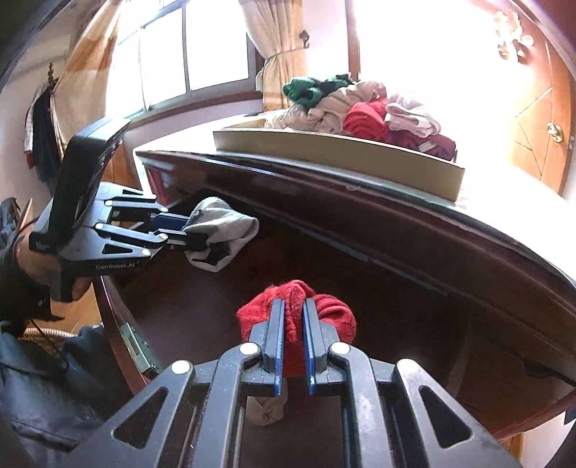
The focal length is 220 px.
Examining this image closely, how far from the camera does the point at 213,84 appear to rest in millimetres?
1118

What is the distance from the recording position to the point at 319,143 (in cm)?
18.0

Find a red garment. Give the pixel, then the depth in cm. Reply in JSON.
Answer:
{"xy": [335, 317], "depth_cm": 11.0}

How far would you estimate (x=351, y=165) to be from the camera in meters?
0.173

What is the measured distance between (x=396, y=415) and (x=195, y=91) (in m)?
1.709

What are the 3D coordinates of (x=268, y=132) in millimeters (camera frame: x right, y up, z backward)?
(-23, 122, -208)

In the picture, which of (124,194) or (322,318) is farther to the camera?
(124,194)

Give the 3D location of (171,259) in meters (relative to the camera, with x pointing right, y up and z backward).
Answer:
(-0.178, -0.016, -0.298)

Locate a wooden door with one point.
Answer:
[540,126]

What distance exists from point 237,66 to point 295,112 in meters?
1.238

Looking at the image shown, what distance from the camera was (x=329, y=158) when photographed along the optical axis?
7.17 inches

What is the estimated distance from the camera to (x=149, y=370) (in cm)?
11.1

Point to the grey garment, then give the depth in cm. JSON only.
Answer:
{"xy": [223, 230], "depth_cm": 14.4}

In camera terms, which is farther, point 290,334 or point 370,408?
point 290,334

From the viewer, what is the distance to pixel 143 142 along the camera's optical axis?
1421 millimetres

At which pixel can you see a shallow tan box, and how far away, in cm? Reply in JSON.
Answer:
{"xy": [341, 151], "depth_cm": 17.0}

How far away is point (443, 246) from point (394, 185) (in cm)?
5.7

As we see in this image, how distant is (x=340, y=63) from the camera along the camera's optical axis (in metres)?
0.852

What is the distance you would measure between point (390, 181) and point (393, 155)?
0.021 meters

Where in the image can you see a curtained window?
(162, 54)

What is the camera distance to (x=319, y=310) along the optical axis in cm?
11.0

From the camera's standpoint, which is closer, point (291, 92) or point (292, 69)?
point (291, 92)
